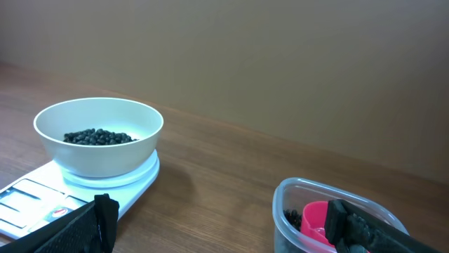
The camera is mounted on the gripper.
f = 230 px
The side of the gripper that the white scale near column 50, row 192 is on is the left.
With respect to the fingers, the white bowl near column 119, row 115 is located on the left.
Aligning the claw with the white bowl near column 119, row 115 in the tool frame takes 18.8cm left and 8.2cm down.
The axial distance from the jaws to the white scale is 15.9cm.
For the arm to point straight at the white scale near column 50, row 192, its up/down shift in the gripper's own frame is 13.0cm down.
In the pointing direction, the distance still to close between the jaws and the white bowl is 30.8cm.
